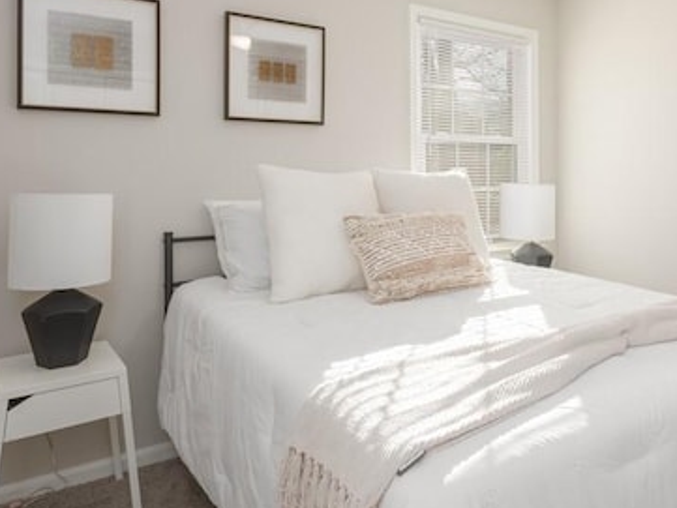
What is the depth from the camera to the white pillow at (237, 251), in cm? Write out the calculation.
Edges: (233, 200), (245, 291)
Physical size across the line of sight ≈ 39.0 cm
Apparent size = √((245 - 233)² + (291 - 200)²) = 92 px
Focal length ≈ 570 px
Distance from the camera = focal length × physical size / apparent size = 570 × 39.0 / 92 = 241.6 cm
